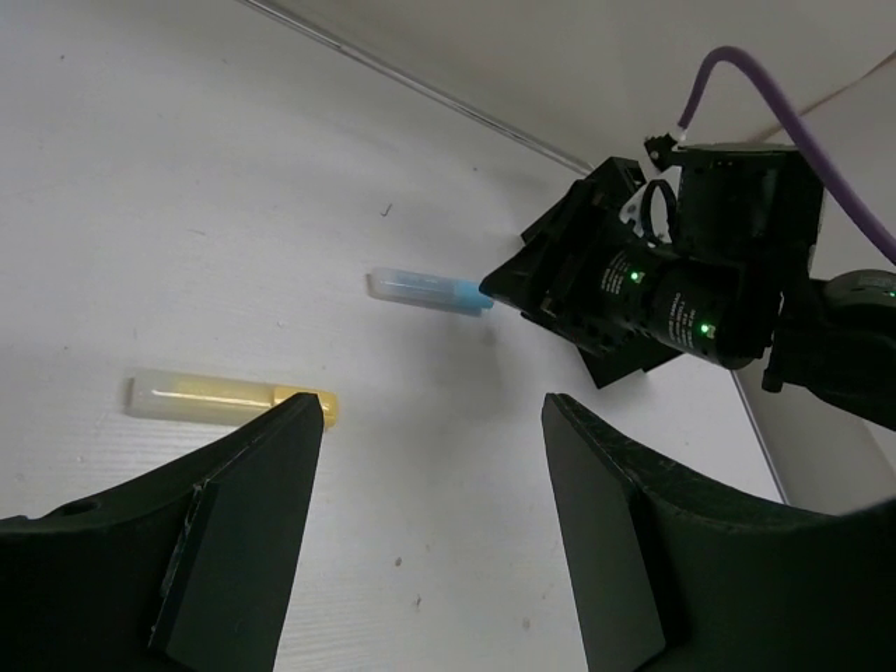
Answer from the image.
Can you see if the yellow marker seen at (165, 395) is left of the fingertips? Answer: Yes.
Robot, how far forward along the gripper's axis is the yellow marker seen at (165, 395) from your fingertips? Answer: Roughly 9 centimeters.
